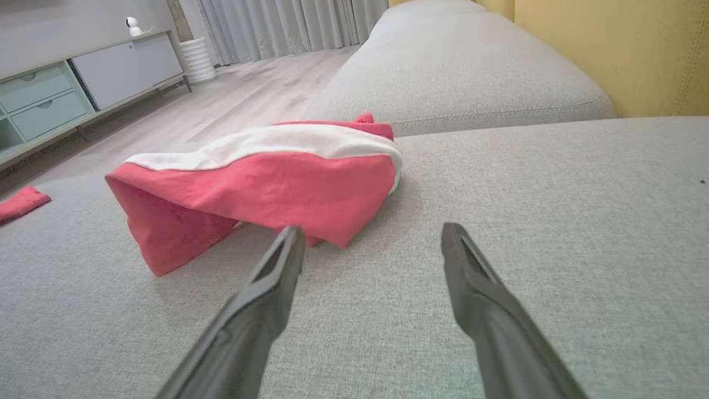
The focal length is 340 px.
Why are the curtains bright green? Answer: They aren't; they're grey.
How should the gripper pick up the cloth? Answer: Pinch a raised fold gently between the fingers and lift it slowly.
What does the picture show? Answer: A gripper reaches over a light grey sofa with a crumpled fabric item on it, in a room with a low cabinet and curtains.
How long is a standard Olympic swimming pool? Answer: An Olympic swimming pool is 50 metres long.
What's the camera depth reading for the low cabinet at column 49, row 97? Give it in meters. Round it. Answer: 1.84 m.
